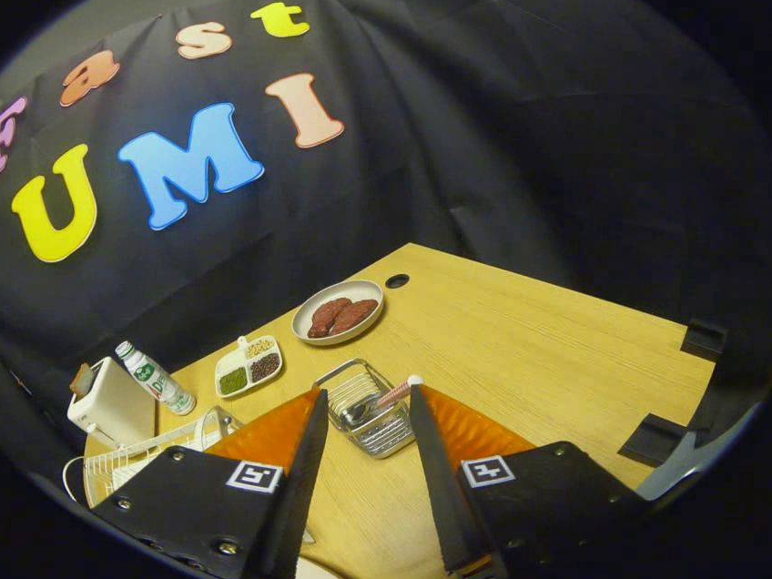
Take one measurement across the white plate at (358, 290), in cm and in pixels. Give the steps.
True span ≈ 19.5 cm
Edges: (293, 330), (383, 296)
Span in pixels = sqrt((383 - 293)^2 + (330 - 296)^2) = 96 px
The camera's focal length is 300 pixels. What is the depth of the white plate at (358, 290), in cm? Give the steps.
Distance from the camera = focal length * true span / span in pixels = 300 * 19.5 / 96 = 60.9 cm
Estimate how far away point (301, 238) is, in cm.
83.8
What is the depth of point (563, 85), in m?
0.442
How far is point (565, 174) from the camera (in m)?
0.595
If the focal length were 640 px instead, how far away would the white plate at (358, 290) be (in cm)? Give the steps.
Distance from the camera = focal length * true span / span in pixels = 640 * 19.5 / 96 = 130.0 cm
